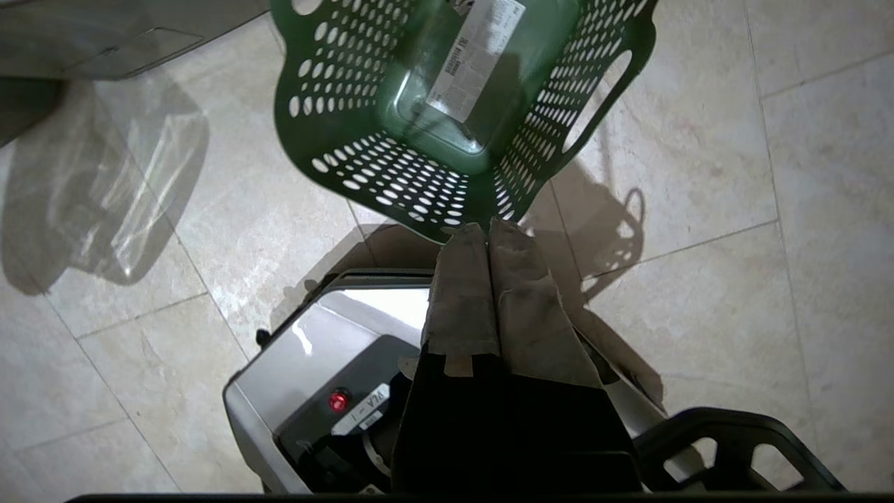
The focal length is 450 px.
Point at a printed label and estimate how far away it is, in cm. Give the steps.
Location: (475, 56)
Opposite edges: (453, 43), (495, 65)
Size in the image = √((495 − 453)² + (65 − 43)²) = 47 px
Real size ≈ 7.4 cm
Distance from the camera = focal length × real size ÷ size in the image = 450 × 7.4 ÷ 47 = 70.9 cm
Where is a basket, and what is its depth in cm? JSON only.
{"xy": [448, 118], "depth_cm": 74.2}
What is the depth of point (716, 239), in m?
0.78
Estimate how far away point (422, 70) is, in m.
0.72
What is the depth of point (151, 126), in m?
0.78
